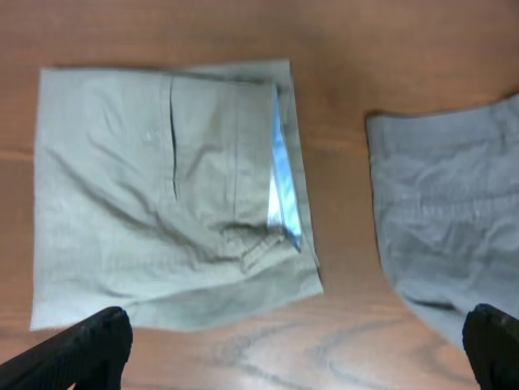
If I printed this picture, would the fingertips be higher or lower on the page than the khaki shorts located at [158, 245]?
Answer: lower
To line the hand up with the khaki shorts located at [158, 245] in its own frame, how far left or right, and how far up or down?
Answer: left: 13.7 centimetres, down: 12.2 centimetres
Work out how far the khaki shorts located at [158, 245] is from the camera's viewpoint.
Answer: approximately 34.7 centimetres
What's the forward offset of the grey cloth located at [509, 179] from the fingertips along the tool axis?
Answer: approximately 30.0 centimetres
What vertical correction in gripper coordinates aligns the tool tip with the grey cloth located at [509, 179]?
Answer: down: 8.6 centimetres
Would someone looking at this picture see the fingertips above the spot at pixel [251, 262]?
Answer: no
